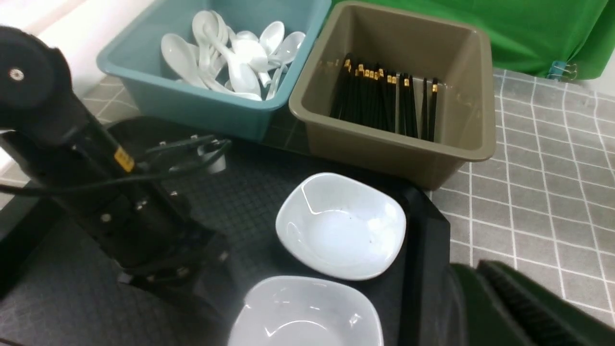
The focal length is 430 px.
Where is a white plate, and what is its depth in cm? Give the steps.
Location: (340, 221)
Opposite edges: (286, 200), (396, 255)
Size in the image = √((396 − 286)² + (255 − 200)²) = 123 px
Real size ≈ 12.8 cm
Distance = focal length × real size / size in the image = 430 × 12.8 / 123 = 44.7 cm
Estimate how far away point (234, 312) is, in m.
0.371
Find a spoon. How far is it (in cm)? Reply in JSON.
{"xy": [178, 55], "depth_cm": 60.9}
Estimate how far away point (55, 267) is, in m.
0.419
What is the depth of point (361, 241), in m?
0.458
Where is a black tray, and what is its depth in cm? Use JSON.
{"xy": [67, 306], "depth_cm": 39.4}
